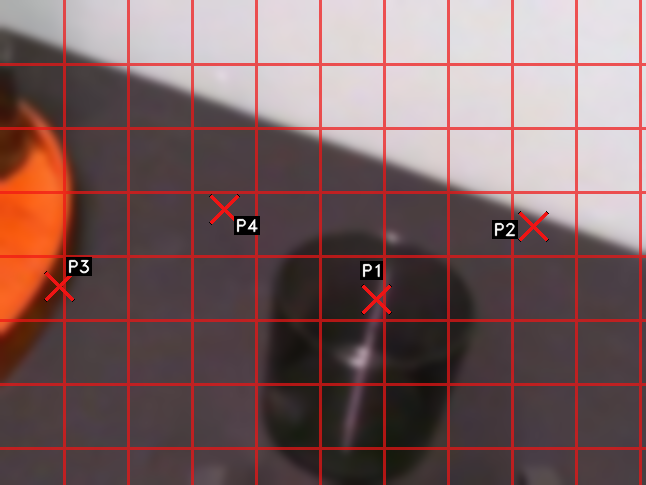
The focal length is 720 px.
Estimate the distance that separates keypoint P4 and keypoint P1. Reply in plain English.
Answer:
Looks like 118 millimetres.
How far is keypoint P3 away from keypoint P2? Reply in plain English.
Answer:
Roughly 239 millimetres in a straight line.
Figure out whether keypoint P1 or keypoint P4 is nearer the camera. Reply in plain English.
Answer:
Keypoint P1, by the look of it.
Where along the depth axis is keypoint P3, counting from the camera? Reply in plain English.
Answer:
Approximately 294 millimetres.
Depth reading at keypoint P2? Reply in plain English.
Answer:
Looks like 385 millimetres.
